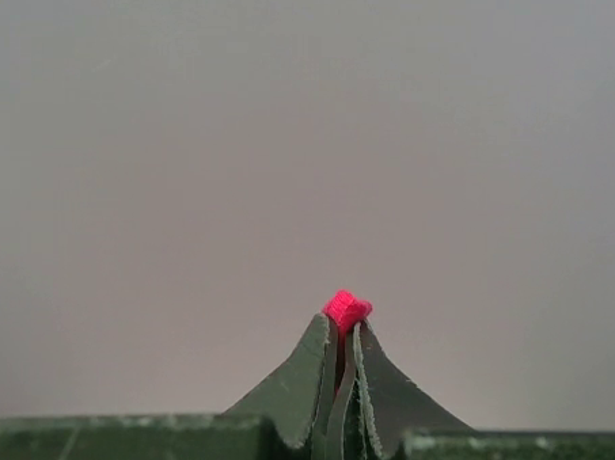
Between the point at (112,167) and the point at (121,335), the object deeper in the scene is the point at (121,335).
From the viewpoint of this photo, the point at (456,342) is 67.6 cm away.
The camera sees the point at (78,221) at a depth of 67.4 cm.
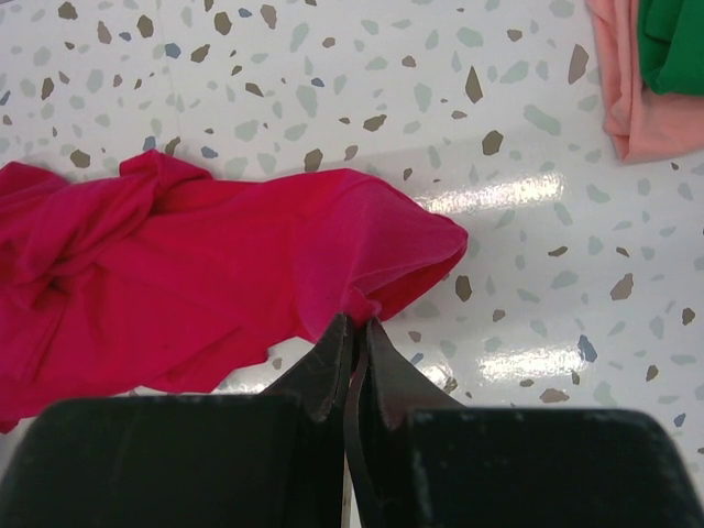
Between the point at (465,331) and the point at (380,404), the object deeper in the scene is the point at (465,331).
From the viewpoint of this photo, the point at (447,64) is 32.7 cm away.
The camera sees the point at (603,29) at a depth of 29.9 cm.
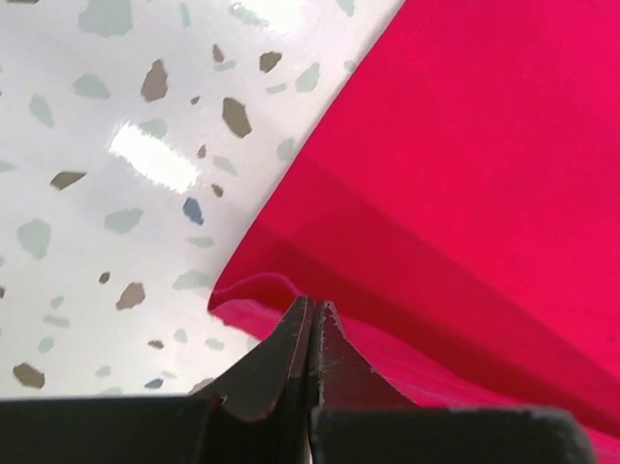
Between the point at (586,14) and the point at (612,239), the object deeper in the scene is the point at (612,239).
From the viewpoint of this photo, the point at (454,210) is 26.0 cm away.
The camera sees the point at (560,57) at a depth of 23.7 cm.
